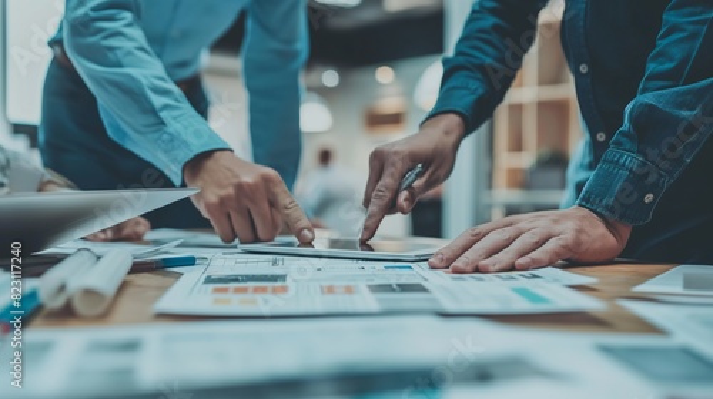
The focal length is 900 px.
### Which lies at the greater depth: the scattered document at (361, 288) or the shirt cuff at (623, 188)?
The shirt cuff.

### how wide would u say the shirt cuff at (623, 188) is
Report lengths in mm. Roughly is fine.
92 millimetres.

### Please tell me how long the scattered document at (361, 288) is. Report lengths in mm. Roughly is fine.
358 millimetres.

### distance from camera to the tablet at (354, 248) in mm? Roughly is fine.
1016 millimetres.

